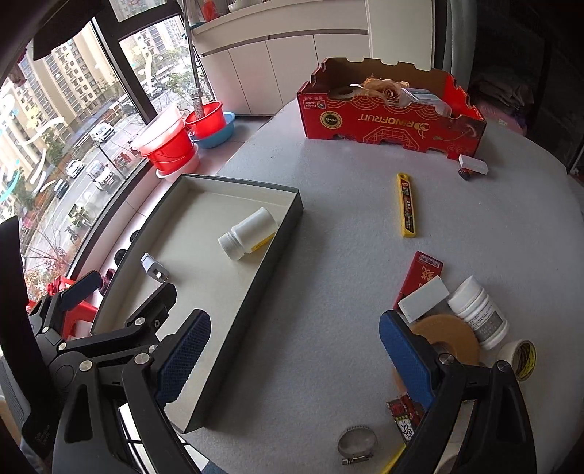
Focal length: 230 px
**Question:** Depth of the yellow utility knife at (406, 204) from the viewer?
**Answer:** ~24.2 cm

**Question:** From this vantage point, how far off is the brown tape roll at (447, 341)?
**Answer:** ~15.1 cm

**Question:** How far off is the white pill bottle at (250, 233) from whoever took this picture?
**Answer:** ~22.5 cm

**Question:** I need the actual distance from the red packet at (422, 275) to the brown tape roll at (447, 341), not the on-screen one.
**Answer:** ~7.1 cm

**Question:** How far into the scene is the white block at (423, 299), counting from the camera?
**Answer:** ~17.7 cm

